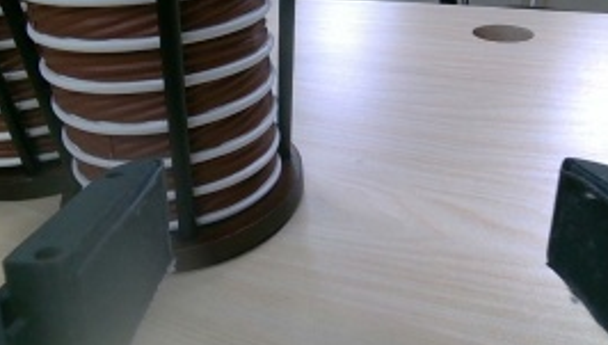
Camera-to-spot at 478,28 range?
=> Approximately 426 mm.
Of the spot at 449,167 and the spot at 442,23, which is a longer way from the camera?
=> the spot at 442,23
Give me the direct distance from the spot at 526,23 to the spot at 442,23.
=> Best guess: 73 mm.
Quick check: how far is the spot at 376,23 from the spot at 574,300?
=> Just about 335 mm.
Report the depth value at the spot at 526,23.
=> Roughly 430 mm.
